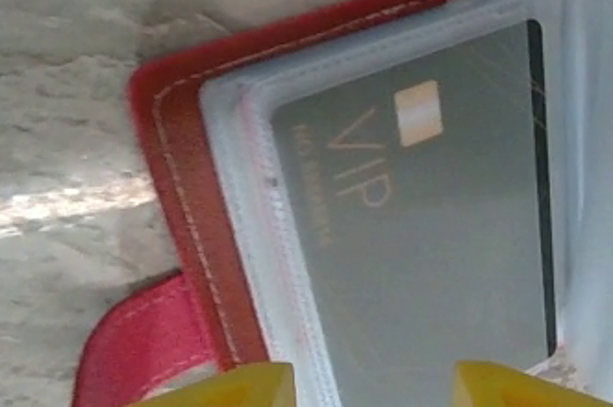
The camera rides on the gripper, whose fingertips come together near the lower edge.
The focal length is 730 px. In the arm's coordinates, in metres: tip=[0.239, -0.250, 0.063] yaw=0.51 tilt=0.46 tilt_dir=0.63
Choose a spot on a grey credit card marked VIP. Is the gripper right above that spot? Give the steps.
Grey credit card marked VIP: at (428, 221)
Where the gripper would land: (268, 245)
Gap right in the image: about 0.032 m
Gap up in the image: about -0.003 m
Image right, in the arm's axes = (cos(yaw), sin(yaw)) = (cos(0.51), sin(0.51)) = (0.873, 0.488)
Image up, in the arm's axes = (-sin(yaw), cos(yaw)) = (-0.488, 0.873)
Move = gap right * image right + gap up * image up = 0.032 * (0.873, 0.488) + (-0.003) * (-0.488, 0.873) = (0.029, 0.013) m
Goal = tip + move = (0.239, -0.250) + (0.029, 0.013) = (0.268, -0.237) m
Distance to move = sqrt(0.029^2 + 0.013^2) = 0.032 m
Lined up (within 0.02 m)? 0.032 >= 0.02, so no
